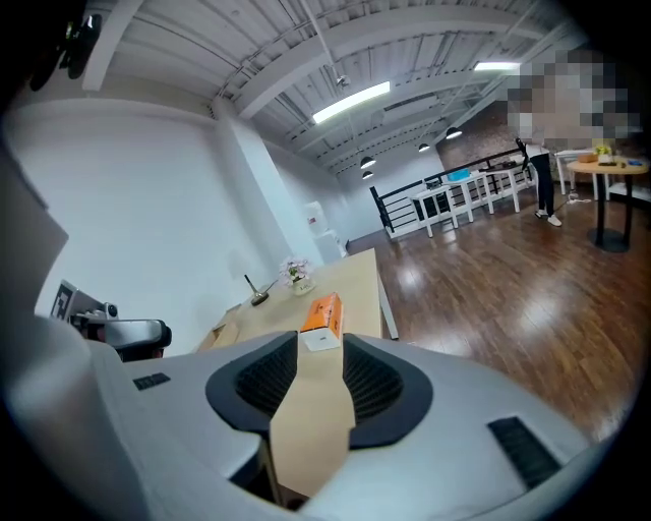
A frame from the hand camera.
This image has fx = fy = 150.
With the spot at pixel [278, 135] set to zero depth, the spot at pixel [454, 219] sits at -0.44 m.
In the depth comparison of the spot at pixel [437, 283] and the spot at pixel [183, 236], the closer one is the spot at pixel [183, 236].
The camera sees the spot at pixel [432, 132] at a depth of 3.42 m.
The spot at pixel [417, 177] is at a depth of 4.07 m.
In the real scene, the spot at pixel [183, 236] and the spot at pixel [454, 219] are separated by 3.47 m, point to point.
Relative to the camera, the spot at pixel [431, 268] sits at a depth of 1.61 m.
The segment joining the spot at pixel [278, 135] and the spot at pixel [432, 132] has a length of 4.75 m.
